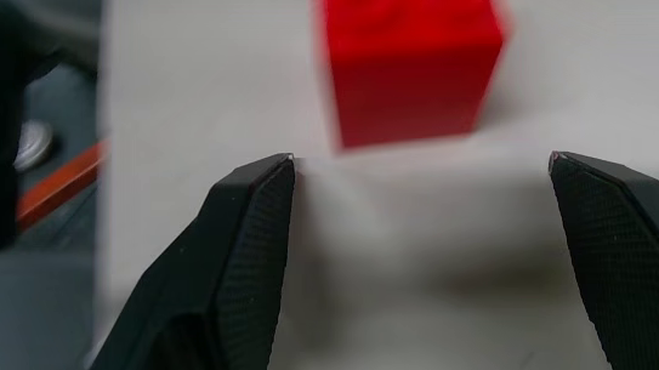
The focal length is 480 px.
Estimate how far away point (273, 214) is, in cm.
8.2
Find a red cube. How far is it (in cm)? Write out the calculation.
Location: (412, 16)
Edges: (322, 31), (500, 10)
Size in the image = sqrt((500 - 322)**2 + (31 - 10)**2) = 179 px
Physical size ~ 3.0 cm
Distance = focal length * physical size / size in the image = 480 * 3.0 / 179 = 8.0 cm
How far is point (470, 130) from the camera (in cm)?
10.4
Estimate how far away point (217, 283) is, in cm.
6.1
